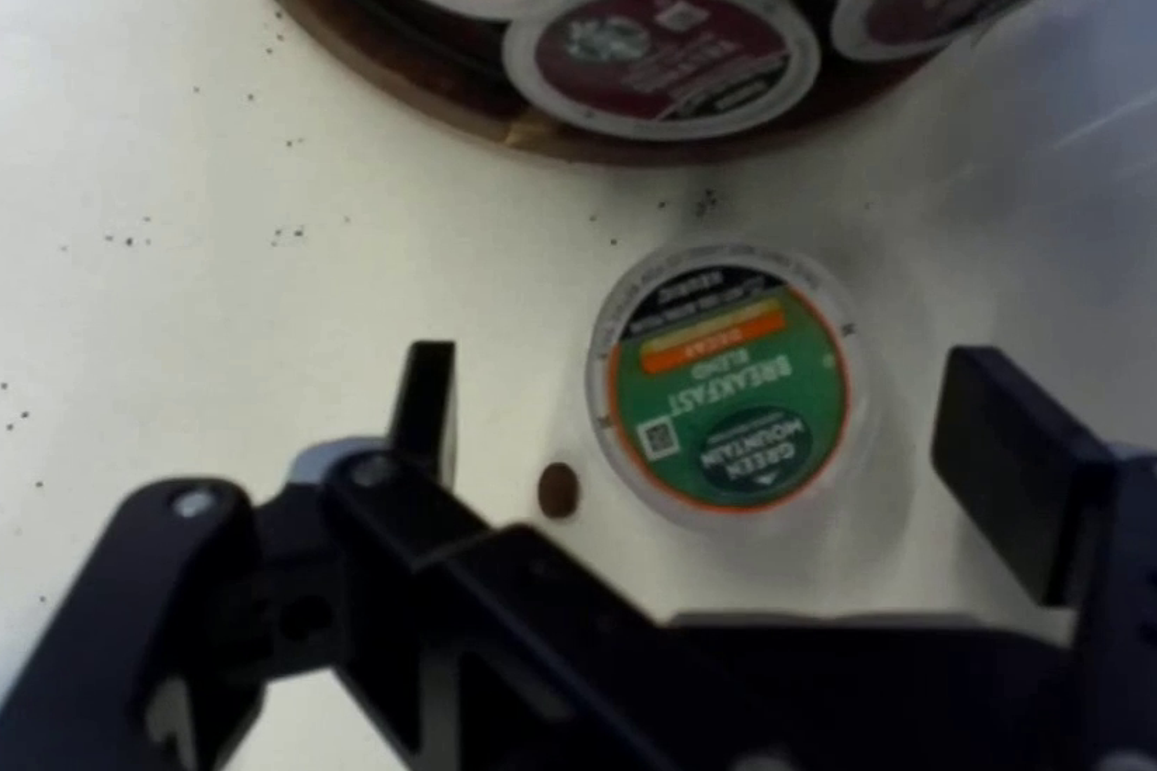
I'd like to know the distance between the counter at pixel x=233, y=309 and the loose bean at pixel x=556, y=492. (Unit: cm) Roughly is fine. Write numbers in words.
Seven centimetres
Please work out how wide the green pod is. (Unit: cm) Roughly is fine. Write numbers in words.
Four centimetres
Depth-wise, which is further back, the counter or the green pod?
The counter
